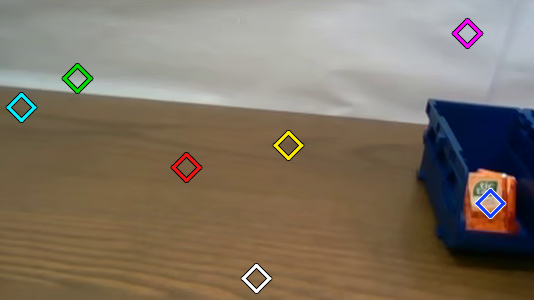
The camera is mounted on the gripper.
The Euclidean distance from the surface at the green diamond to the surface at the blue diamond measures 53.6 centimetres.
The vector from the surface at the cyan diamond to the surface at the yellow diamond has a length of 34.8 centimetres.
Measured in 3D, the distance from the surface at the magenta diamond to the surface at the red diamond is 35.9 centimetres.
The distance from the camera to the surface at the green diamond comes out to 63.4 centimetres.
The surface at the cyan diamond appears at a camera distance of 60.2 centimetres.
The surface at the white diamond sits 33.9 centimetres from the camera.
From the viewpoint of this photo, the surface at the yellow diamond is 53.7 centimetres away.
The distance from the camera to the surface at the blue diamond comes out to 36.2 centimetres.
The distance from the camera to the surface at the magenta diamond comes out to 52.8 centimetres.
